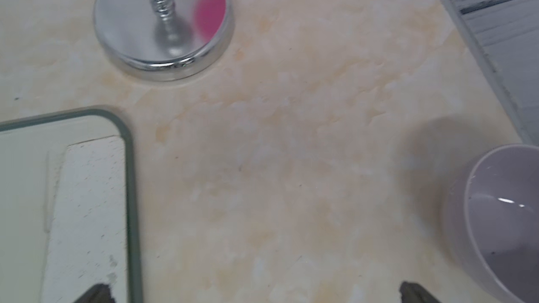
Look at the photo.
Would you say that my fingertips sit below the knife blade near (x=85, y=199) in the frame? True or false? True.
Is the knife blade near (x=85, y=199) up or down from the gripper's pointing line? Move down.
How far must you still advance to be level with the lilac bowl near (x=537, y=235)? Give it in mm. Something like 114mm.
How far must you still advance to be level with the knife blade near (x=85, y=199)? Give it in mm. Something like 125mm.
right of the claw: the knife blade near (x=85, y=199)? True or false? False
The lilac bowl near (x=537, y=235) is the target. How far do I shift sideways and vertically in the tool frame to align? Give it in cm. It's 23.3cm right and 10.2cm down in the gripper's frame.
